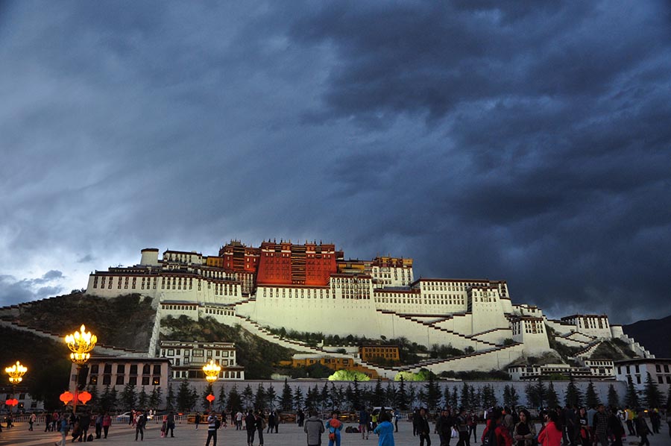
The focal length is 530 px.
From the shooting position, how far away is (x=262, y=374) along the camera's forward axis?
66438 mm

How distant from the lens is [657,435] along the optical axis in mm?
22750

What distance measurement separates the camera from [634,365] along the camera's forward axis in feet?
221

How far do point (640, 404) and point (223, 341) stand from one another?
5288 cm

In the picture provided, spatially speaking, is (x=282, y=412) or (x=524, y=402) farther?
(x=524, y=402)

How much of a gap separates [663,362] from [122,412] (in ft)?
206

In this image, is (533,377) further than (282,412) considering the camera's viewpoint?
Yes

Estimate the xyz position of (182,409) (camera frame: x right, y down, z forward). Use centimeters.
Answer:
(-1557, 1899, 5372)

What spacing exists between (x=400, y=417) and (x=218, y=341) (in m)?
33.1

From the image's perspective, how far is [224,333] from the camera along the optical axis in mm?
75938

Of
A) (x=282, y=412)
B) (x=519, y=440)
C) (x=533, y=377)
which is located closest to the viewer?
(x=519, y=440)

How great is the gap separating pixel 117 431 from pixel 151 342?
40.2 metres

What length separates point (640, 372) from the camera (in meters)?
65.9

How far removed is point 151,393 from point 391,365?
34.2 m

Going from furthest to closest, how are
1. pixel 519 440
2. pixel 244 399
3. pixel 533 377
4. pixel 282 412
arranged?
pixel 533 377 → pixel 244 399 → pixel 282 412 → pixel 519 440

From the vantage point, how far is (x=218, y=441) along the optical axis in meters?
21.2

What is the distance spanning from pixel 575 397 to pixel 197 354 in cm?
4612

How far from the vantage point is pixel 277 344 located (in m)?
77.1

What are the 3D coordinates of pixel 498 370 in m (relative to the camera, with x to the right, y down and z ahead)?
(23.97, 21.66, 77.75)

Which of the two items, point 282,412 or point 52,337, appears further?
point 52,337

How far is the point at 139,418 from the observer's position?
2200 cm

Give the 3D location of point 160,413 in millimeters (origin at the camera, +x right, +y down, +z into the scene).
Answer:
(-16842, 18351, 50906)

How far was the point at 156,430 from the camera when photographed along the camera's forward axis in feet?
98.3
